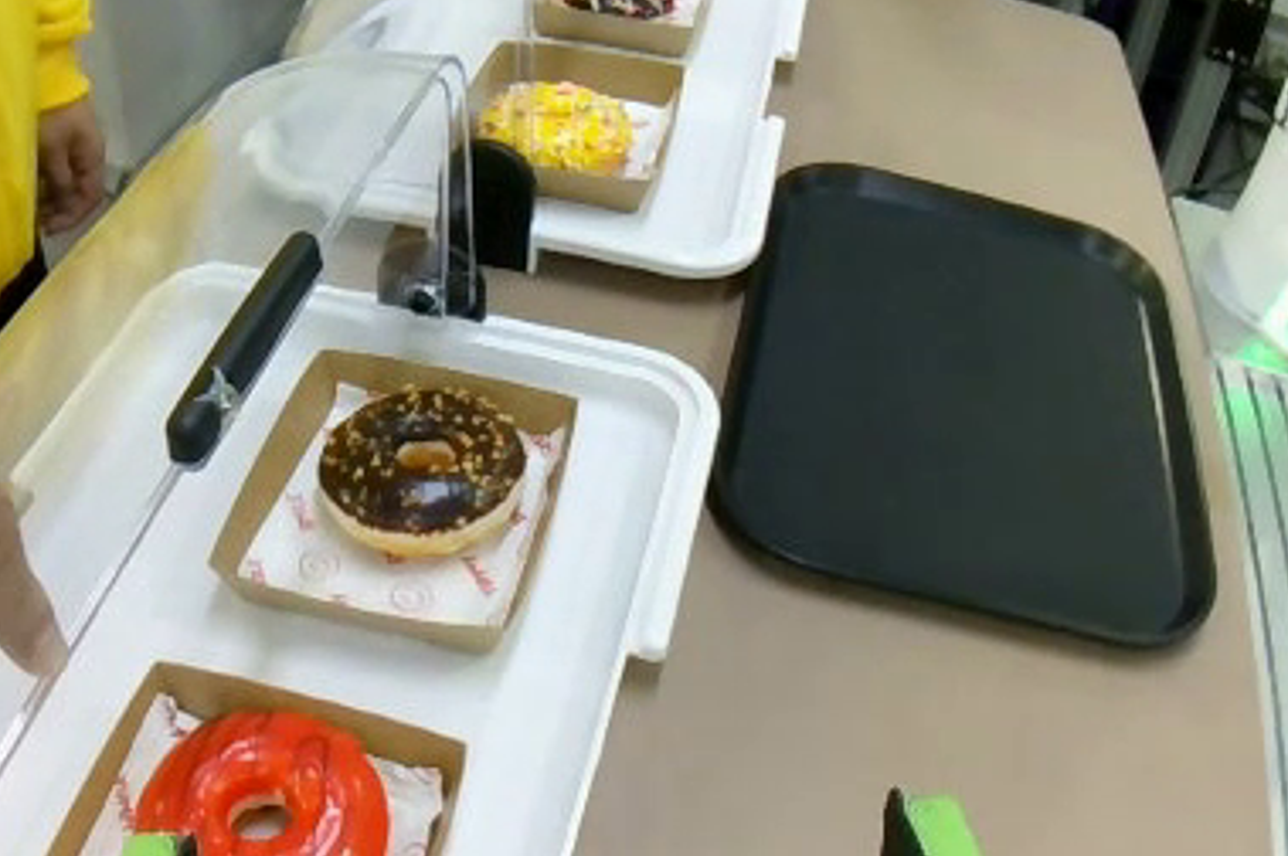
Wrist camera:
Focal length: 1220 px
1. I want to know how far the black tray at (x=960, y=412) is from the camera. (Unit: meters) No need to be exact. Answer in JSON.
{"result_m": 0.62}
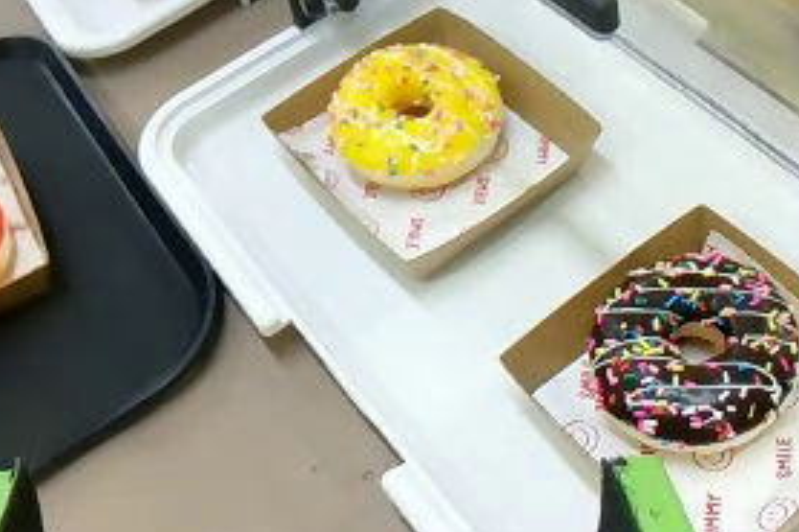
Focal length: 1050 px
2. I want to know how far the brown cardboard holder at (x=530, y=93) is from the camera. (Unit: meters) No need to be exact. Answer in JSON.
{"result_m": 0.59}
